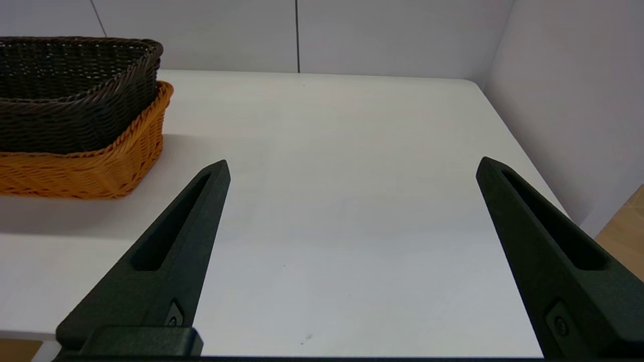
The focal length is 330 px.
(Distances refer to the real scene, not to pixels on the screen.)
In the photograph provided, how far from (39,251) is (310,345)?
0.946 feet

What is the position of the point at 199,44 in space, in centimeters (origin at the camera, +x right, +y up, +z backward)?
(-24.6, 27.9, -65.0)

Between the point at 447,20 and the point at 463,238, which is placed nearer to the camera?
the point at 463,238

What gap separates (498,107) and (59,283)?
0.694 m

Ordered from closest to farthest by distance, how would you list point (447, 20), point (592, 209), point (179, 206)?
point (179, 206) → point (592, 209) → point (447, 20)

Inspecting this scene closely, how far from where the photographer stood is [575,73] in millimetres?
412

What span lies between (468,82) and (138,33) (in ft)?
2.190

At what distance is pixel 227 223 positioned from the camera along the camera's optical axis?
352 mm

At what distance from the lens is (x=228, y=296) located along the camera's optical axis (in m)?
0.287

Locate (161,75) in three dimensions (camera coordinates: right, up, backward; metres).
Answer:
(-0.334, 0.224, -0.670)

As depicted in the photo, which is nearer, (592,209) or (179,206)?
(179,206)

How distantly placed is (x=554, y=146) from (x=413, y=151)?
19.4cm

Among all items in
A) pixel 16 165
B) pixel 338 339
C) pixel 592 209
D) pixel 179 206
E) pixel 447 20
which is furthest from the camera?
pixel 447 20

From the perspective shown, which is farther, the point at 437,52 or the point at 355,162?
the point at 437,52

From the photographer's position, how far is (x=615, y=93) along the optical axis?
35.3cm

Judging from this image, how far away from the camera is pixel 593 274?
0.245 ft

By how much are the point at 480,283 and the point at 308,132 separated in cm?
31.1

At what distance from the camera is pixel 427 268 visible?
0.309 metres

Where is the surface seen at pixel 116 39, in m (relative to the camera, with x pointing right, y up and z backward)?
(-0.269, 0.188, -0.422)

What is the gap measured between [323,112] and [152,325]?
1.655 feet

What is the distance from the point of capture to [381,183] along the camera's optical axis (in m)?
0.406

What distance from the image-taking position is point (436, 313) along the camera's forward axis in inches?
10.79

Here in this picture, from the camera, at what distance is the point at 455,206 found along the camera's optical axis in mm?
374
